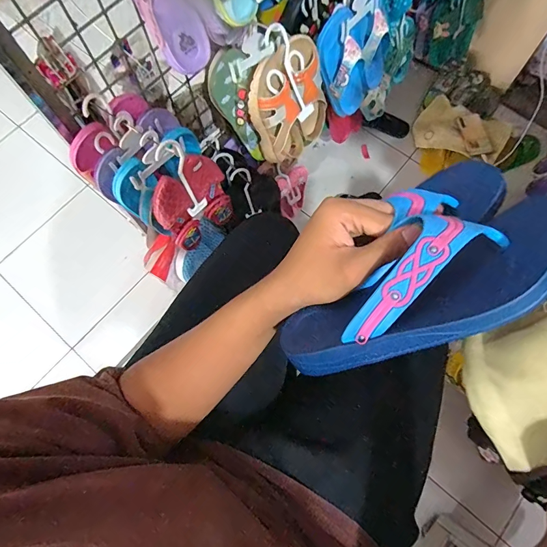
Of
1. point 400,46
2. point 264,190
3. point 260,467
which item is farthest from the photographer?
point 400,46

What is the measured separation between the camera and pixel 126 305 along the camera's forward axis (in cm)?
111.6

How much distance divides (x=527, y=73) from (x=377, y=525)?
156.6 cm

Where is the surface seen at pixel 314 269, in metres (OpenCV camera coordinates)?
(0.033, -0.003, 0.291)

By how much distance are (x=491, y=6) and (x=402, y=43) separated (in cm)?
32.4

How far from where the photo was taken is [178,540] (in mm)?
283

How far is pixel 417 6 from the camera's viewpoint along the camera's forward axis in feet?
3.471

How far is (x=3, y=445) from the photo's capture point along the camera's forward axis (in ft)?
0.809

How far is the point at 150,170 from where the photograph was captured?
0.593 metres

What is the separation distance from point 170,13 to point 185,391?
482mm

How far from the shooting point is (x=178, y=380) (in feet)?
1.202

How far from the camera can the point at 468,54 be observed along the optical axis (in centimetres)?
120.3

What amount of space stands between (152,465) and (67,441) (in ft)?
0.269

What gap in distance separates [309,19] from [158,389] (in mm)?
717

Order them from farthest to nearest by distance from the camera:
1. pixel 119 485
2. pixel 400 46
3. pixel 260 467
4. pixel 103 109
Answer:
pixel 400 46
pixel 103 109
pixel 260 467
pixel 119 485

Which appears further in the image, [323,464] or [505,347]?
[323,464]

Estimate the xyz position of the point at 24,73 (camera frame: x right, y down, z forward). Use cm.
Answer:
(-33.1, -26.6, 48.2)

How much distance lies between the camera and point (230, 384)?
38.2 cm

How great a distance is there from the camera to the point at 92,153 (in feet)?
2.028

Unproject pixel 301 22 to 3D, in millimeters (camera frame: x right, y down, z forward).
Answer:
(53, -478, 691)

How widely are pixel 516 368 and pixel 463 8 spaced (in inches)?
47.59

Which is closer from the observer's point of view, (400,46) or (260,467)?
(260,467)
